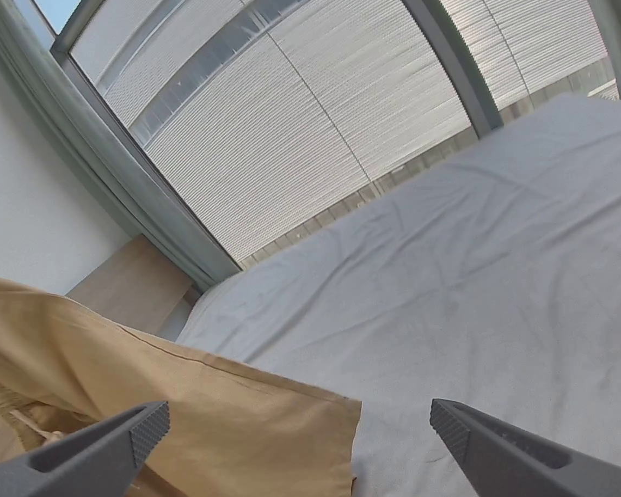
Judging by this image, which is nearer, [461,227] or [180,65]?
[461,227]

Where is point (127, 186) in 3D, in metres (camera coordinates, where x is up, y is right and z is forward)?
(0.304, -0.877, 1.191)

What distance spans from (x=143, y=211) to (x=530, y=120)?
1691 millimetres

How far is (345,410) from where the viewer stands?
0.904 ft

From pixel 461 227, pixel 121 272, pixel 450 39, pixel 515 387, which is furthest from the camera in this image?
pixel 121 272

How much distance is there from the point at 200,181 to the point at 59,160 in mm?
812

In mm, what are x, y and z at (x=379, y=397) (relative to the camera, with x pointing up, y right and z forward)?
(-231, 109, 404)

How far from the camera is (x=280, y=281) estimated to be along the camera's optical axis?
1.015 metres

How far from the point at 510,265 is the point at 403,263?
251 mm

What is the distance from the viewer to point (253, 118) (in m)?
1.193

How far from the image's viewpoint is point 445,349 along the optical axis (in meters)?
0.401

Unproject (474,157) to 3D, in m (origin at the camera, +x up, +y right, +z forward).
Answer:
(0.311, 0.558, 0.865)

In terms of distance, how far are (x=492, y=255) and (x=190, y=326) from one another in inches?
46.95

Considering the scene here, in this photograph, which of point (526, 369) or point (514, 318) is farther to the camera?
point (514, 318)

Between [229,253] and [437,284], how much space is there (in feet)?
3.923

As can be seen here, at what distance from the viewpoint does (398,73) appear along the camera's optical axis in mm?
1046

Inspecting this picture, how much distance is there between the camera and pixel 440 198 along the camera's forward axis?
791mm

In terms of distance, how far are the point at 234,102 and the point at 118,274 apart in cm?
94.4

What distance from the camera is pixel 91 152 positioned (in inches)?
44.07

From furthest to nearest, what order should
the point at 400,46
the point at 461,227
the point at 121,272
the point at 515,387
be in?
the point at 121,272 → the point at 400,46 → the point at 461,227 → the point at 515,387

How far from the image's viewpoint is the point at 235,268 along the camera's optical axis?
4.725 ft

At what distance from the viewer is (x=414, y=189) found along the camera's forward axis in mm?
955

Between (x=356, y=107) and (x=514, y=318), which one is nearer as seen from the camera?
(x=514, y=318)
